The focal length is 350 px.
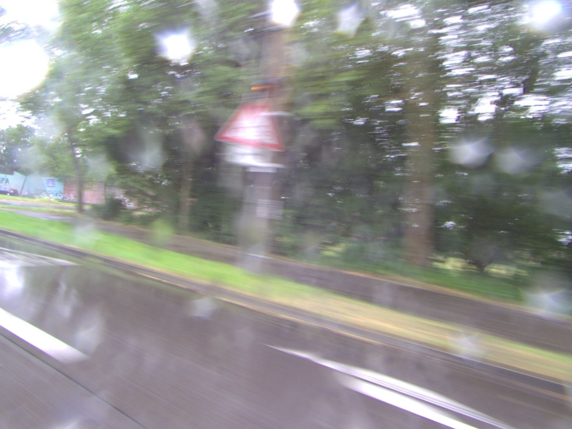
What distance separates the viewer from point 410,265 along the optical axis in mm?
11100

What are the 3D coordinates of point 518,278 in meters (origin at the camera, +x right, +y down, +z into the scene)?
(6.51, 1.72, 9.84)

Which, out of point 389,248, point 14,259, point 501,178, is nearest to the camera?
point 14,259

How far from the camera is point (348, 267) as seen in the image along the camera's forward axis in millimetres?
12215

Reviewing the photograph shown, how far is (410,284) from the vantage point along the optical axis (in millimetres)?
10573

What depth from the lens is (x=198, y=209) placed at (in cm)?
1807

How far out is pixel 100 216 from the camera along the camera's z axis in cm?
2388

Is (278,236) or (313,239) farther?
(278,236)

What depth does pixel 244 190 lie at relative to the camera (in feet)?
51.2

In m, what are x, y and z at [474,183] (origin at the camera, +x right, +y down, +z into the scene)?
(5.70, -0.91, 10.71)

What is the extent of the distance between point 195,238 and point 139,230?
4987mm

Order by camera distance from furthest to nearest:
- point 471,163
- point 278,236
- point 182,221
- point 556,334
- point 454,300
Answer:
point 182,221, point 278,236, point 471,163, point 454,300, point 556,334

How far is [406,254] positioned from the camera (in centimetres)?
1159

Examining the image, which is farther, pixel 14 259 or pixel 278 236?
pixel 278 236

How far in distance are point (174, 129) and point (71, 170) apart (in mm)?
10121

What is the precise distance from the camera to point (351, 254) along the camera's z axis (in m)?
12.7

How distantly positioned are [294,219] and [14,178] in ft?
258

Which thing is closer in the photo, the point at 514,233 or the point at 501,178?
the point at 501,178

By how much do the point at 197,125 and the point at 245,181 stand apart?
816 centimetres

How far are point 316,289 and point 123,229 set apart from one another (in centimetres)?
1639

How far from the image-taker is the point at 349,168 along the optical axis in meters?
13.4

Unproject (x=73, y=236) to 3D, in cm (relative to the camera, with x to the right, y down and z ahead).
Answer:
(-761, 77, 1257)

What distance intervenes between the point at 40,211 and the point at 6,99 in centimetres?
1039
